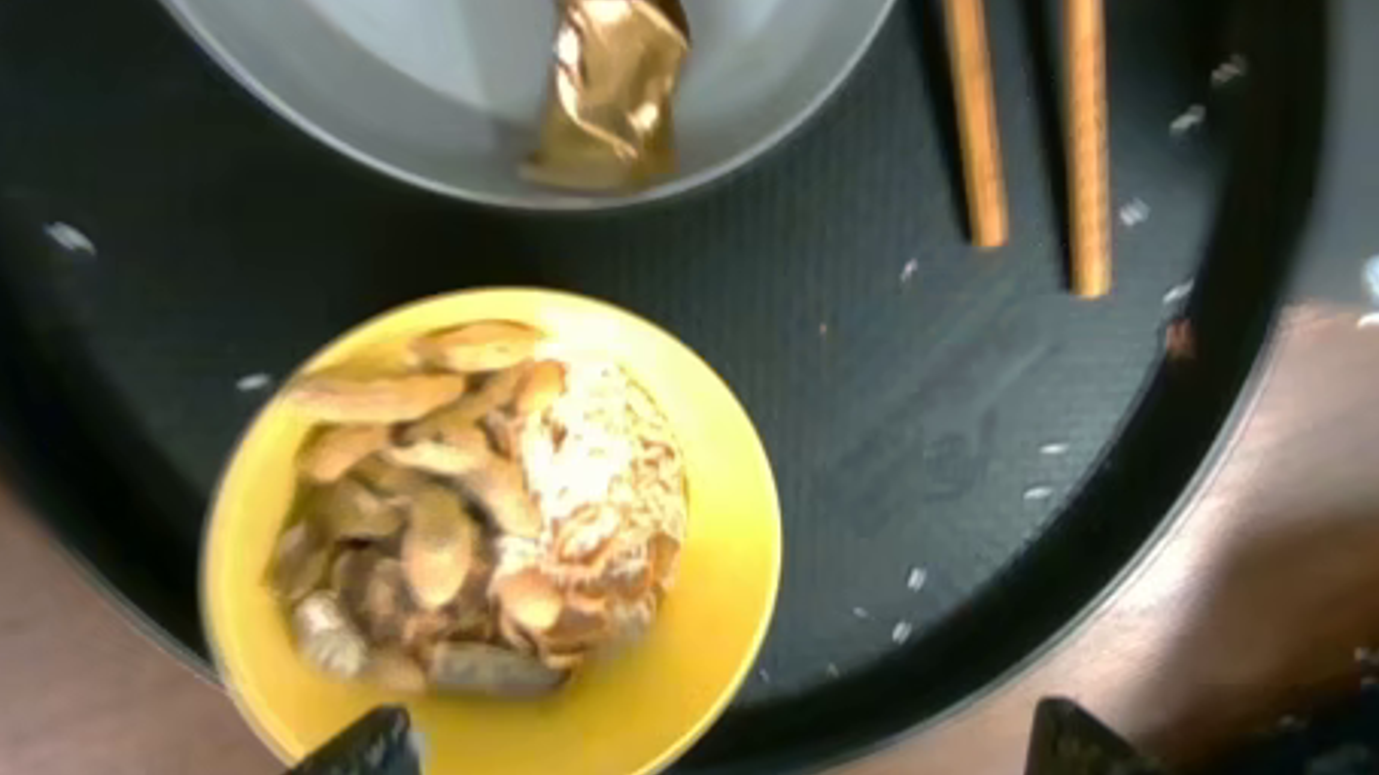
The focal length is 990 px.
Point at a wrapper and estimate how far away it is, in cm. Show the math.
Position in the image: (602, 150)
Edge pixels: (561, 22), (689, 26)
Span in the image = sqrt((689 - 561)**2 + (26 - 22)**2) = 128 px
Real span ~ 2.9 cm
Distance from the camera = focal length * real span / span in the image = 990 * 2.9 / 128 = 22.4 cm
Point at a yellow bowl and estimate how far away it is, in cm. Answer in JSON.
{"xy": [530, 758], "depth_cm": 23.6}
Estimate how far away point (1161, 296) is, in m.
0.30
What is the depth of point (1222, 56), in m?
0.29
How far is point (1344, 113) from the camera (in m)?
0.28
